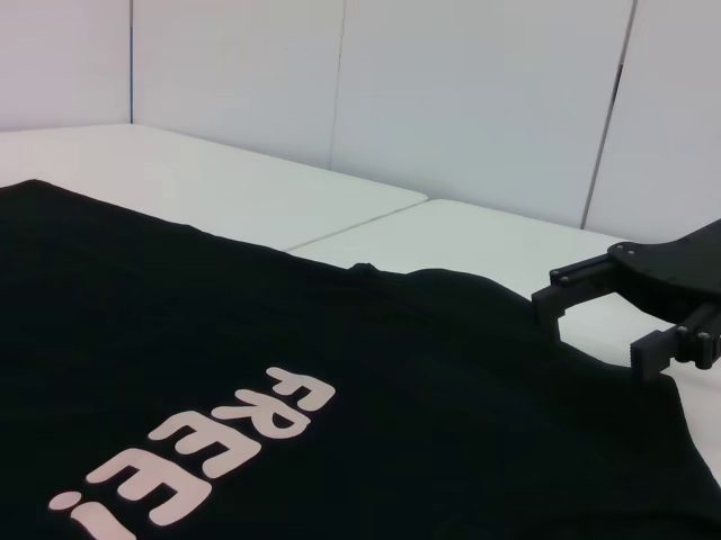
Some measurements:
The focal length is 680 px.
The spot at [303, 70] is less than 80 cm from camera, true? no
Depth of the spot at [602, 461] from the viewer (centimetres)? 37.0 cm
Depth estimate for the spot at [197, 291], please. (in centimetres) 53.0 cm
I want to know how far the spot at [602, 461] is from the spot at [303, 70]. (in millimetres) 761 mm
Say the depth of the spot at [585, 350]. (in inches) 20.1 in
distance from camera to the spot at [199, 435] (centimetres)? 35.3 cm
